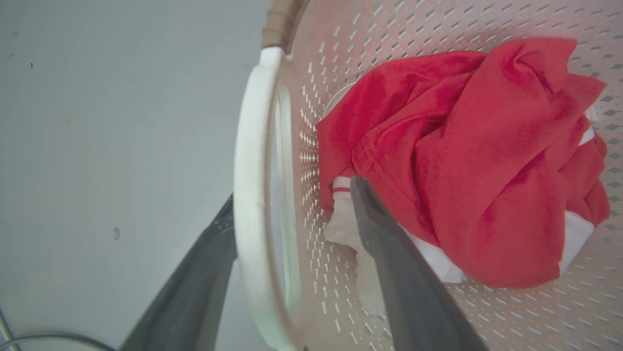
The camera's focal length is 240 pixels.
What is the depth value of the spot at (508, 112), in centimetres? -> 14.9
What is the depth value of the spot at (320, 194), in centimetres? -> 19.1
What is the depth value of the spot at (551, 87), in centimetres? -> 15.4
